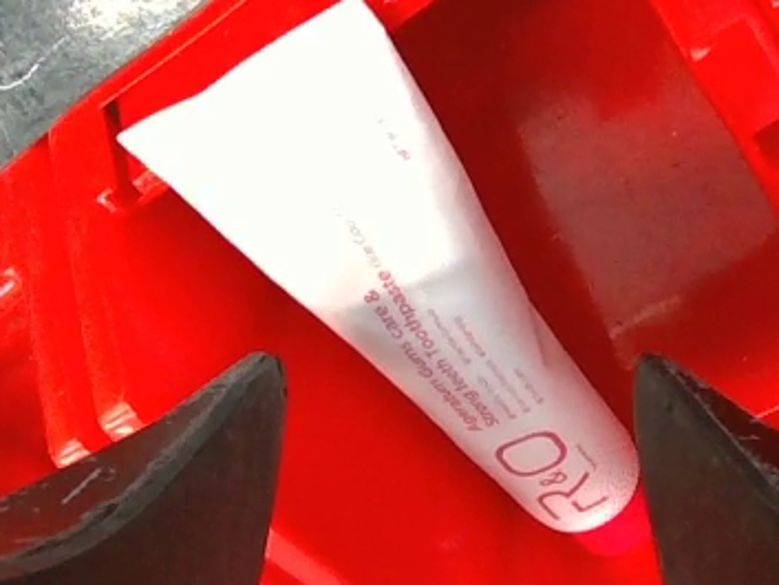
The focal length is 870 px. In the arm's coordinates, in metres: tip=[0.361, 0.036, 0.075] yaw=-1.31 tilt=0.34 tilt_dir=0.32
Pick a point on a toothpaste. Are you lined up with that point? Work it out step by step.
Toothpaste: at (314, 155)
Going straight down, the gripper lands at: (465, 312)
Gap right in the image ≈ -0.025 m
Gap up in the image ≈ 0.035 m
Image right, in the arm's axes = (cos(yaw), sin(yaw)) = (cos(-1.31), sin(-1.31)) = (0.258, -0.966)
Image up, in the arm's axes = (-sin(yaw), cos(yaw)) = (0.966, 0.258)
Move = gap right × image right + gap up × image up = -0.025 × (0.258, -0.966) + 0.035 × (0.966, 0.258) = (0.027, 0.033) m
Target = tip + move = (0.361, 0.036) + (0.027, 0.033) = (0.388, 0.069) m
Distance to move = √(0.027² + 0.033²) = 0.043 m
Lined up (within 0.02 m)? 0.043 ≥ 0.02, so no
